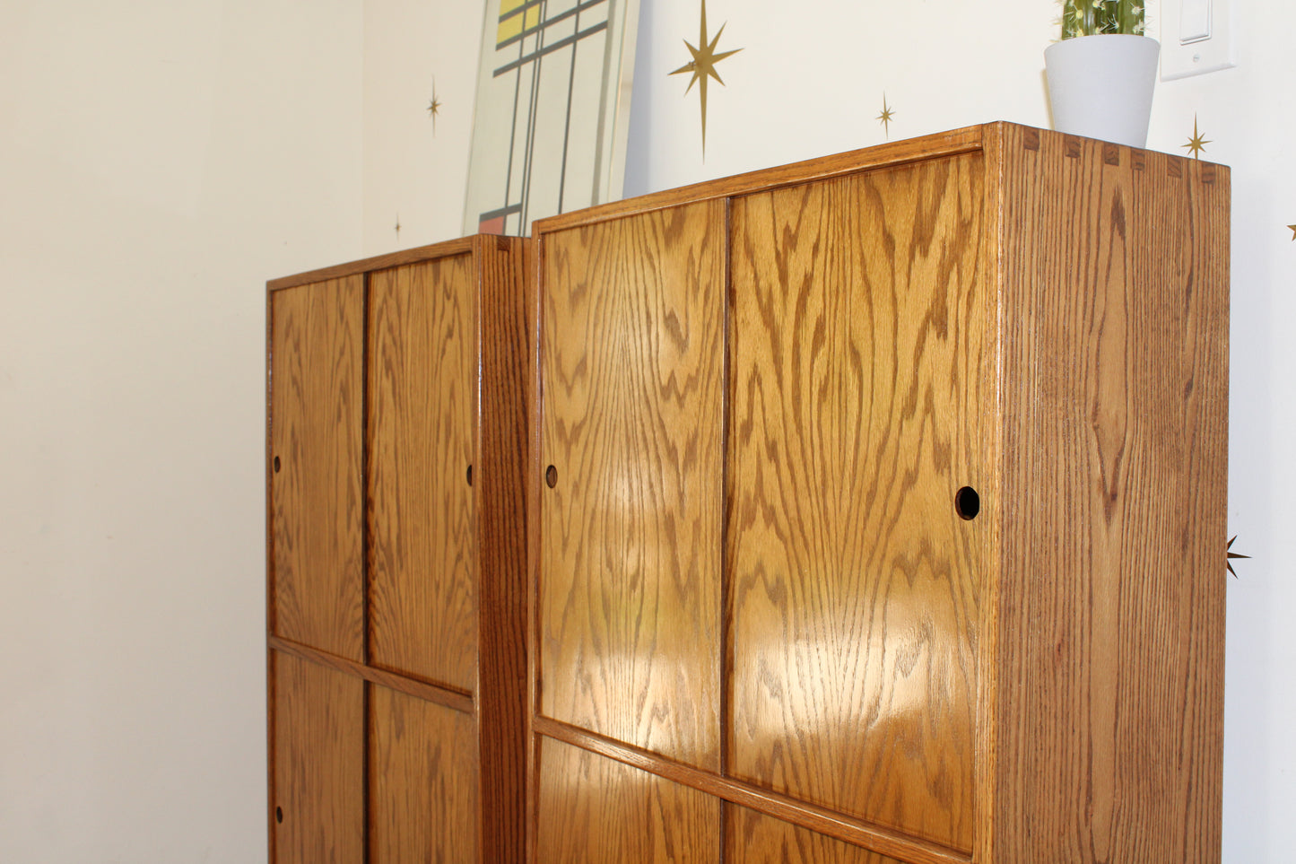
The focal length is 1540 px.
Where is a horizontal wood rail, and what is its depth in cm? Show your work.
Position in the image: (378, 675)
Edges: (265, 641), (476, 709)
Apparent span = √((476 - 265)² + (709 - 641)²) = 222 px
Real span ≈ 29.6 cm
Distance from the camera = focal length × real span / apparent span = 1540 × 29.6 / 222 = 205.3 cm
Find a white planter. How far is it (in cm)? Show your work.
Position in the image: (1103, 86)
Edges: (1046, 48), (1150, 116)
Apparent span = √((1150 - 1046)² + (116 - 48)²) = 124 px
Real span ≈ 11.8 cm
Distance from the camera = focal length × real span / apparent span = 1540 × 11.8 / 124 = 146.5 cm
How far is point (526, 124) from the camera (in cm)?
234.0
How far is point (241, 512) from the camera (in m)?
2.804
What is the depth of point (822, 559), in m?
1.476
